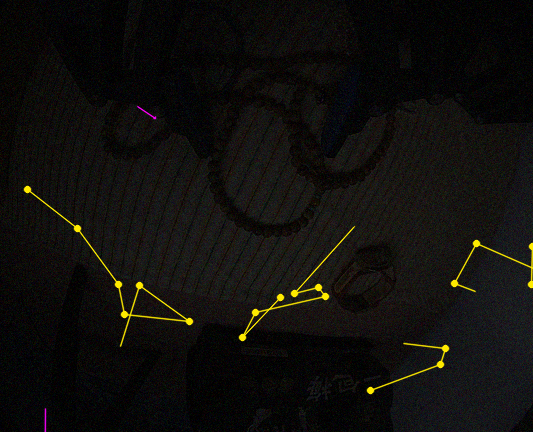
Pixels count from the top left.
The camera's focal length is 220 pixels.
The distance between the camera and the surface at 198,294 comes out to 145 mm.
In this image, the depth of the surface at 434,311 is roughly 255 mm.
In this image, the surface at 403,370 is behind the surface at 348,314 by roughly 114 mm.
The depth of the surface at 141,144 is 103 mm.
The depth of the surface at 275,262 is 150 mm.
